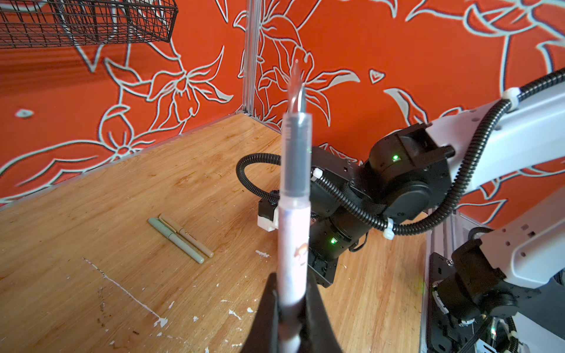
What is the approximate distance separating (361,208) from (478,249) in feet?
0.82

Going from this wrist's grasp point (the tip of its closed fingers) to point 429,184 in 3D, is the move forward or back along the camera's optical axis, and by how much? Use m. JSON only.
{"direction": "forward", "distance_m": 0.099}

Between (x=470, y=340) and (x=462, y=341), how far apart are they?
1.4 centimetres

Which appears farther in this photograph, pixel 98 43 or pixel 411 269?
pixel 411 269

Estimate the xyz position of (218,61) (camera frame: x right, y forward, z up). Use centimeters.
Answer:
(-22.4, 64.6, 32.9)

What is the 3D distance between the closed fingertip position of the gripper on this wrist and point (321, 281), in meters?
0.21

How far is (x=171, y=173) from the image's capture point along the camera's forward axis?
49.3 cm

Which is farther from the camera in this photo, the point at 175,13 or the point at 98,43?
the point at 175,13

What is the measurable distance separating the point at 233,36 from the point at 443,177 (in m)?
0.70

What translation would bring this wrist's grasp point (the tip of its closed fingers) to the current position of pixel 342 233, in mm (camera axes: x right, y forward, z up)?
(72, 160, -26)

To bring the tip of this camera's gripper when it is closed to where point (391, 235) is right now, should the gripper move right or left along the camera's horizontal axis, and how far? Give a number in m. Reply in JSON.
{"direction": "right", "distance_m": 0.111}

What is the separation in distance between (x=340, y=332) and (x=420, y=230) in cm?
22.8

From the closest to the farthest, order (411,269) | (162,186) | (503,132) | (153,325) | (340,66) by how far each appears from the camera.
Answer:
(503,132), (153,325), (411,269), (162,186), (340,66)

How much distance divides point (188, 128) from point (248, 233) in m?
0.43

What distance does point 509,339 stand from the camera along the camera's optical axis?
1.164ft

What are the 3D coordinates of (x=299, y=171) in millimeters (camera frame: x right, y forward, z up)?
(4, 68, -1)

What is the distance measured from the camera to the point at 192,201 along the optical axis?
444mm

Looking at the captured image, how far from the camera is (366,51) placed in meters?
0.54

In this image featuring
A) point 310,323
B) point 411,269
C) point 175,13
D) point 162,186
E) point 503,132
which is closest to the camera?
point 310,323

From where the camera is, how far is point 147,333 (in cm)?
27.5

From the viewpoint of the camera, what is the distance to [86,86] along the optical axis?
40.6cm

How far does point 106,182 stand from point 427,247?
75.4 centimetres

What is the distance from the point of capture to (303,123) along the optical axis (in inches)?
2.62

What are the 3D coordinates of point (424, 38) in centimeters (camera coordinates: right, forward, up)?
(32.4, 46.8, 29.1)

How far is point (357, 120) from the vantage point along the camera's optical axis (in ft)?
2.09

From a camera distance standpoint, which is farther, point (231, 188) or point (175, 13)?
point (231, 188)

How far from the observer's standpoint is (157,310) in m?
0.29
